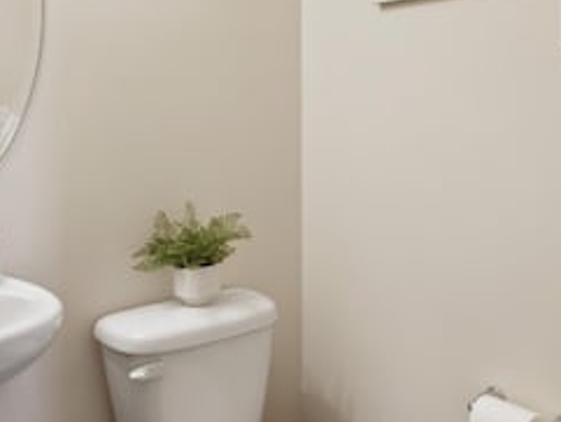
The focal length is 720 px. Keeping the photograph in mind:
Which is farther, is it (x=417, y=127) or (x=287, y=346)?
(x=287, y=346)

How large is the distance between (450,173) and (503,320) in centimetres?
34

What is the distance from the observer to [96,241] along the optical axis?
1.72 m

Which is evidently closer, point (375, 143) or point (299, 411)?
point (375, 143)

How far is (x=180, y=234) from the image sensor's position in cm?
175

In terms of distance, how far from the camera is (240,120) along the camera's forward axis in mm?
1947

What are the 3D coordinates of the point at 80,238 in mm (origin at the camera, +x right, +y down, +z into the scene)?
(-479, 62, 1697)

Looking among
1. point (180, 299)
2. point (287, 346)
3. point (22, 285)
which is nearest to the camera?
point (22, 285)

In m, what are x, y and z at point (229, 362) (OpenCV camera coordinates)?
(-0.13, 0.35, 1.74)

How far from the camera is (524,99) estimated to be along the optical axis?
4.94ft

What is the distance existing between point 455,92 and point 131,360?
948 millimetres

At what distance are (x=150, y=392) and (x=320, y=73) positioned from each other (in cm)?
96

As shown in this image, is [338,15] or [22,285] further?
[338,15]

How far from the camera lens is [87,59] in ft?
5.44

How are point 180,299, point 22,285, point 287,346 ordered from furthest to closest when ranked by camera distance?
point 287,346
point 180,299
point 22,285

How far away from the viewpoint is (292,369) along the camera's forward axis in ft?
7.06

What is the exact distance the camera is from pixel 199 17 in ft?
6.02

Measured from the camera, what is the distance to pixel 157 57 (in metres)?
1.77

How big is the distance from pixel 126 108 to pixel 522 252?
96 centimetres

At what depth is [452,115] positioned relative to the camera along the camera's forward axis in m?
1.65

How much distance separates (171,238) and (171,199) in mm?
134

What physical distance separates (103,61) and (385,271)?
0.88 metres

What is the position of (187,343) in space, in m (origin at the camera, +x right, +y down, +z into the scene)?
(-0.21, 0.29, 1.64)
